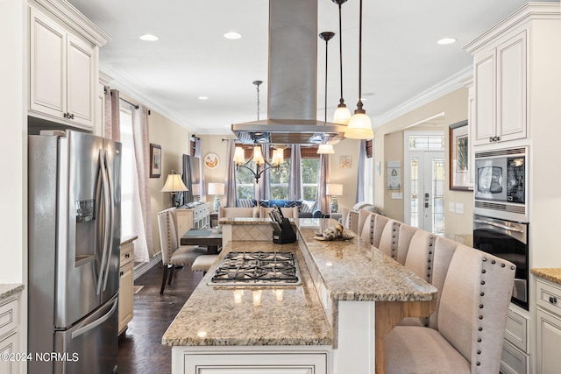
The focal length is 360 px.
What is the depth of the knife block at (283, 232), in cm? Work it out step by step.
Endpoints: (284, 218), (284, 244)
Actual size ≈ 21.9 cm
Apparent size = 244 − 218 = 26 px
Depth = focal length × actual size / apparent size = 360 × 21.9 / 26 = 303.2 cm
